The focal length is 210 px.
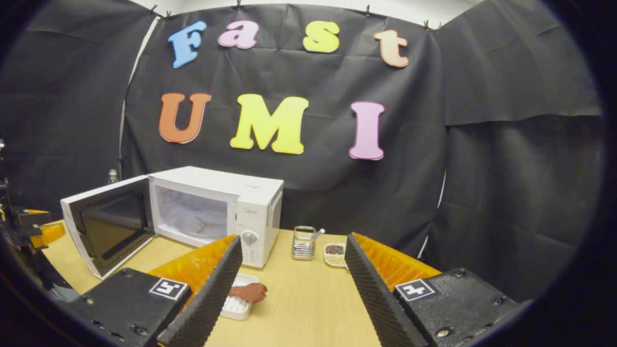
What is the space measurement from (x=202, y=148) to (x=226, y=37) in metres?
0.687

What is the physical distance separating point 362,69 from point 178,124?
37.78 inches

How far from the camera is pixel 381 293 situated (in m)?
0.079

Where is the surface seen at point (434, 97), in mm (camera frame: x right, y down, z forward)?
(659, -414, 864)

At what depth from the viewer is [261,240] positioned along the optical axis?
0.501 meters

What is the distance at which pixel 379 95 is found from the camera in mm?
872

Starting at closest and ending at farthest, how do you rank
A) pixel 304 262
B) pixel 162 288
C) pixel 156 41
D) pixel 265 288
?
pixel 162 288
pixel 265 288
pixel 304 262
pixel 156 41

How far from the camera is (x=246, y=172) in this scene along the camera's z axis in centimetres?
91.7

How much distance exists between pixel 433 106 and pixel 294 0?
102.0 centimetres

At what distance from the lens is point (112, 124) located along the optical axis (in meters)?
0.725

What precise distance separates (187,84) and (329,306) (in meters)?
1.185

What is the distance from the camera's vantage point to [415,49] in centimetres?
83.5

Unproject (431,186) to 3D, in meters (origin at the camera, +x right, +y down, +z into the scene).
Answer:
(0.621, 0.087, 0.925)

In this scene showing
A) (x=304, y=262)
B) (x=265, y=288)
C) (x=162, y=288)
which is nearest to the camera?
(x=162, y=288)

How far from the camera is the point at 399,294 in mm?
71

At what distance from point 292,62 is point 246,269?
3.199 ft

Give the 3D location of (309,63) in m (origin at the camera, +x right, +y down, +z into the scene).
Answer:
(0.016, -0.585, 0.858)

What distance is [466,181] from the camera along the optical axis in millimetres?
728

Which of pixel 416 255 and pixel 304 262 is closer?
pixel 304 262

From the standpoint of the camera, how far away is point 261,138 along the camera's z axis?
0.903 metres

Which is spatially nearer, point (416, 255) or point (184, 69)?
point (184, 69)

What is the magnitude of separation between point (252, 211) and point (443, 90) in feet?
3.587

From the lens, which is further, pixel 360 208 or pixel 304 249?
pixel 360 208
